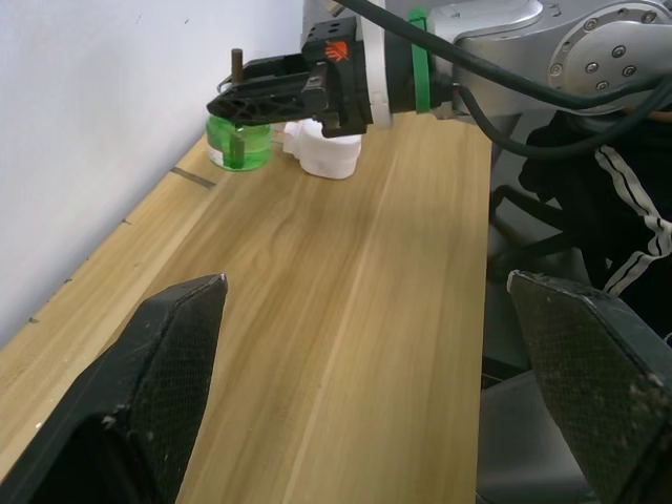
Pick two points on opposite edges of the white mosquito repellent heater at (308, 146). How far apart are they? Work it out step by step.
Real size ≈ 7.8 cm
Opposite edges: (282, 138), (356, 161)
Size in pixels = √((356 - 282)² + (161 - 138)²) = 77 px
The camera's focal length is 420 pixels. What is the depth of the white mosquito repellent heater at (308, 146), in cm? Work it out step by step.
Distance from the camera = focal length · real size / size in pixels = 420 · 7.8 / 77 = 42.5 cm
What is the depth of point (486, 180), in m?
0.430
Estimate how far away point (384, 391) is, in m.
0.256
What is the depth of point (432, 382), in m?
0.262
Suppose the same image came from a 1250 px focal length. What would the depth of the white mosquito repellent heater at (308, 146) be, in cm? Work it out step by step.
Distance from the camera = focal length · real size / size in pixels = 1250 · 7.8 / 77 = 126.6 cm
